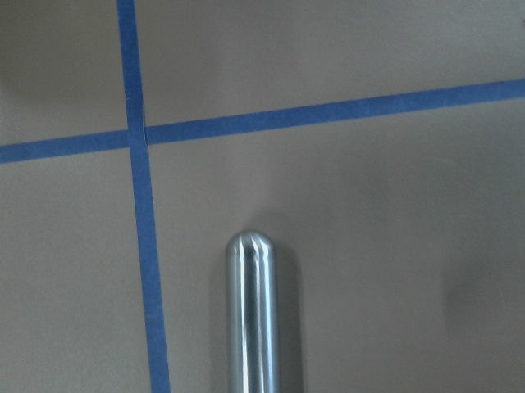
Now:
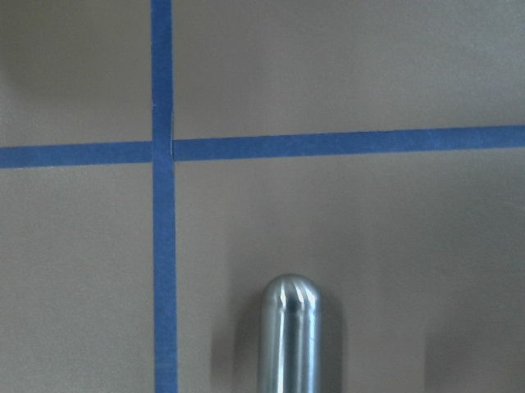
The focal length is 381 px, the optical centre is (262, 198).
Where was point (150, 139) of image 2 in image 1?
[126, 128]
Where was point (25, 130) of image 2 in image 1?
[21, 130]
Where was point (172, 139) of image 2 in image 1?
[144, 126]
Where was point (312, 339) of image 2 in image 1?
[268, 280]
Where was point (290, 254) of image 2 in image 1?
[250, 214]
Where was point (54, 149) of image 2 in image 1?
[47, 143]
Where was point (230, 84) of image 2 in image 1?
[189, 76]
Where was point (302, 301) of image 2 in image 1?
[257, 249]
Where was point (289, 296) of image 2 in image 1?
[246, 246]
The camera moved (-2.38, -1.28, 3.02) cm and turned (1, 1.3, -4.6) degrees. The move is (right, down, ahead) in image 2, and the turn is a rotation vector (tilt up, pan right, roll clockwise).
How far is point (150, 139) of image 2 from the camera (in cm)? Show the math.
In image 1: (126, 128)
Lens distortion: small
Without the rotation = (126, 128) rotated by (-1, -1.3, 4.6) degrees = (122, 123)
Shift in x = 122 - 150 = -28 px
Pixels from centre = 122 - 262 = -140 px
Depth = (focal length * move right - pixels from centre * move ahead) / shift = (381 * (-2.38) - (-140) * 3.02) / (-28) = (-906.78 - (-422.8)) / (-28) = -483.98 / (-28) = 17.3 cm
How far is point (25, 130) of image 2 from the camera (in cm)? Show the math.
In image 1: (21, 130)
Lens distortion: small
Without the rotation = (21, 130) rotated by (-1, -1.3, 4.6) degrees = (16, 116)
Shift in y = 116 - 130 = -14 px
Pixels from centre = 116 - 198 = -82 px
Depth = (focal length * move down - pixels from centre * move ahead) / shift = (381 * (-1.28) - (-82) * 3.02) / (-14) = (-487.68 - (-247.64)) / (-14) = -240.04 / (-14) = 17.1 cm
